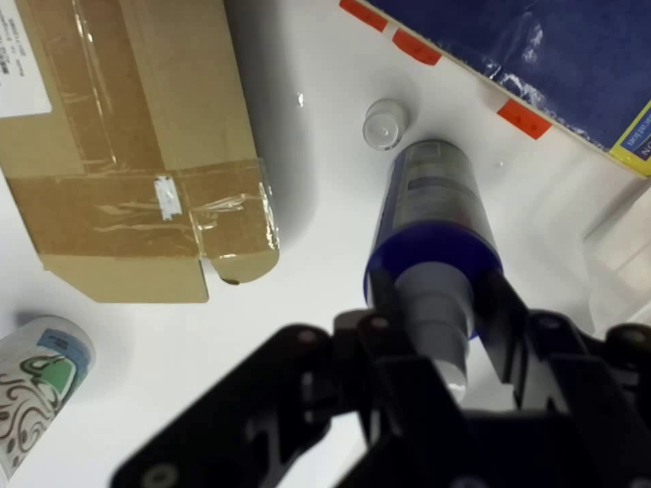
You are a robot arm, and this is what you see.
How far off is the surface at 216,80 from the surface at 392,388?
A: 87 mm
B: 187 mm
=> B: 187 mm
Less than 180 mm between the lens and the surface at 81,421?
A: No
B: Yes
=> A: No
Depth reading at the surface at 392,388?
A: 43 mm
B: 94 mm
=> B: 94 mm
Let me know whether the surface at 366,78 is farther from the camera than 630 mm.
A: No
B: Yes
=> A: No
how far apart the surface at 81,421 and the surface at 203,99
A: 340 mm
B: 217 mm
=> A: 340 mm
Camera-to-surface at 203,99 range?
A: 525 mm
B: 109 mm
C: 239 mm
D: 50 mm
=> C: 239 mm
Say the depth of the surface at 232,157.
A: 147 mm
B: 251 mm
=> B: 251 mm
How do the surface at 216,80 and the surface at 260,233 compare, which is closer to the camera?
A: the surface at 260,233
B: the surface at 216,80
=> B: the surface at 216,80
